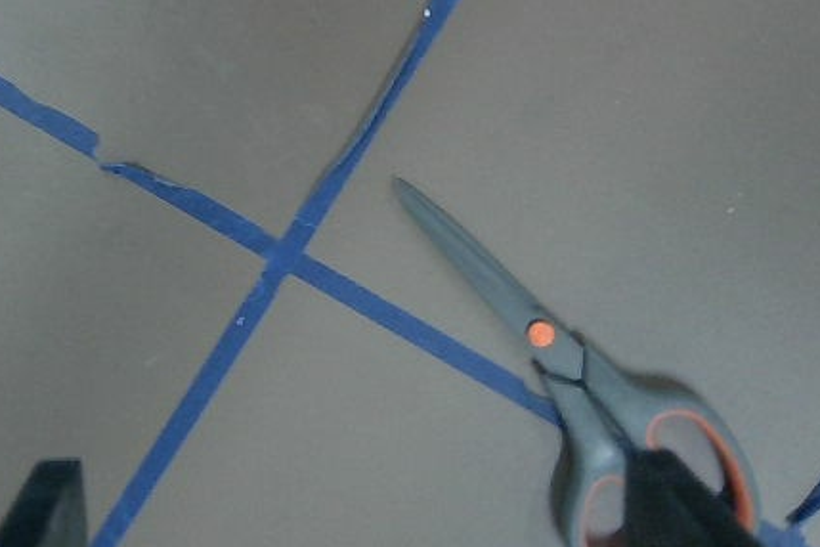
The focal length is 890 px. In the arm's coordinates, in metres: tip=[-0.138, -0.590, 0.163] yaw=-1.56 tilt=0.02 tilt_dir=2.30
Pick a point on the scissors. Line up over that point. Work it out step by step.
Scissors: at (616, 412)
Going straight down, the gripper lands at: (324, 247)
Offset right in the picture ≈ 0.110 m
Offset up in the picture ≈ -0.064 m
Picture right, in the arm's axes = (cos(yaw), sin(yaw)) = (cos(-1.56), sin(-1.56)) = (0.011, -1.000)
Picture up, in the arm's axes = (-sin(yaw), cos(yaw)) = (1.000, 0.011)
Move = offset right * picture right + offset up * picture up = 0.110 * (0.011, -1.000) + (-0.064) * (1.000, 0.011) = (-0.063, -0.111) m
New position = tip + move = (-0.138, -0.590) + (-0.063, -0.111) = (-0.201, -0.701) m
Distance to move = sqrt((-0.063)^2 + (-0.111)^2) = 0.128 m
Lined up already (within 0.02 m)? 0.128 >= 0.02, so no
